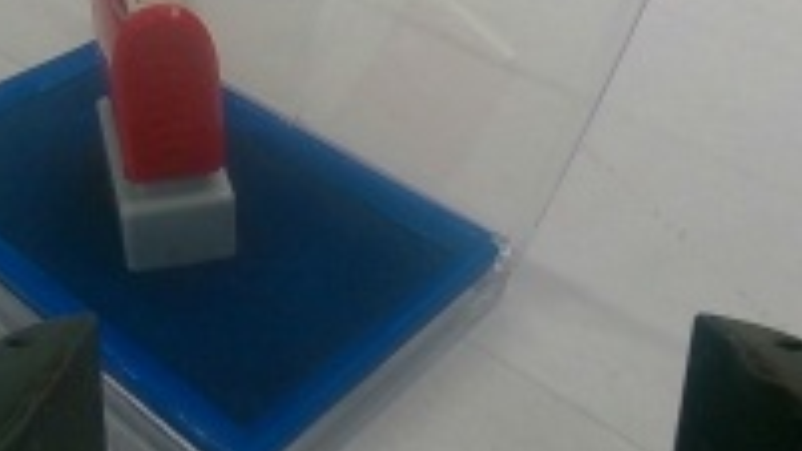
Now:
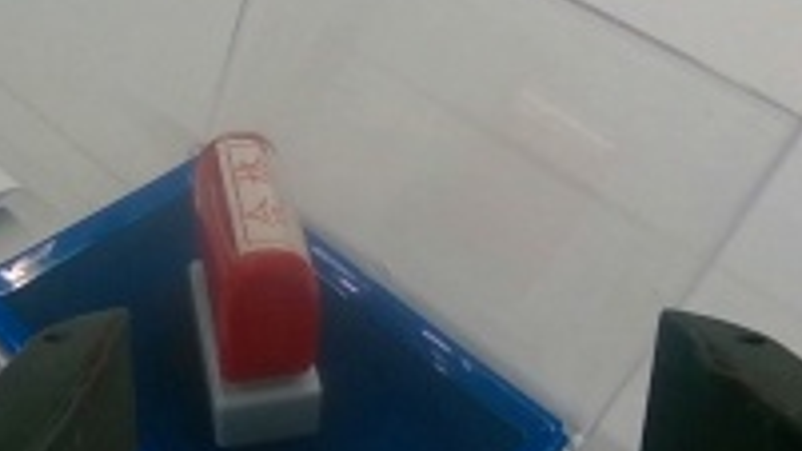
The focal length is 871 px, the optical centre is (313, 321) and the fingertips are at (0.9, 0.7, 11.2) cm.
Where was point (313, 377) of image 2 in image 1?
[224, 181]
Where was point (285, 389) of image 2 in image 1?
[195, 194]
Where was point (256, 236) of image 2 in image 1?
out of view
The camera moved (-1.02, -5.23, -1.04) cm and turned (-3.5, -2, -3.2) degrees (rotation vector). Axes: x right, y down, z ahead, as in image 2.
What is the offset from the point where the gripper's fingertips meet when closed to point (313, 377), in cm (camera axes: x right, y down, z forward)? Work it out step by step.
Same point in image 1: (224, 181)
Lens distortion: small
With the camera's turn undone = (224, 181) rotated by (3.5, 2, 3.2) degrees = (263, 122)
Parallax in y = 122 - 377 = -255 px
Pixels from centre = 122 - 321 = -199 px
Depth = (focal length * move down - pixels from centre * move ahead) / parallax = (871 * (-5.23) - (-199) * (-1.04)) / (-255) = (-4555.33 - 206.96) / (-255) = -4762.29 / (-255) = 18.7 cm
Right of the camera = (x - centre x) * depth / focal length = (313 - 313) * 18.7 / 871 = 0.0 cm
Down from the camera = (y - centre y) * depth / focal length = (377 - 321) * 18.7 / 871 = 1.2 cm
From the fingertips = (right, down, depth) - fingertips = (0.0, 1.2, 18.7) - (0.9, 0.7, 11.2) = (-0.9, 0.5, 7.5) cm
Is that point where the fingertips would close? no
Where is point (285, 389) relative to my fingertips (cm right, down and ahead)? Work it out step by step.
Same point in image 1: (195, 194)
Lens distortion: small
With the camera's turn undone = (195, 194) rotated by (3.5, 2, 3.2) degrees = (233, 134)
Parallax in y = 134 - 389 = -255 px
Pixels from centre = 134 - 321 = -187 px
Depth = (focal length * move down - pixels from centre * move ahead) / parallax = (871 * (-5.23) - (-187) * (-1.04)) / (-255) = (-4555.33 - 194.48) / (-255) = -4749.81 / (-255) = 18.6 cm
Right of the camera = (x - centre x) * depth / focal length = (285 - 313) * 18.6 / 871 = -0.6 cm
Down from the camera = (y - centre y) * depth / focal length = (389 - 321) * 18.6 / 871 = 1.5 cm
From the fingertips = (right, down, depth) - fingertips = (-0.6, 1.5, 18.6) - (0.9, 0.7, 11.2) = (-1.5, 0.8, 7.4) cm
Is that point where the fingertips would close? no
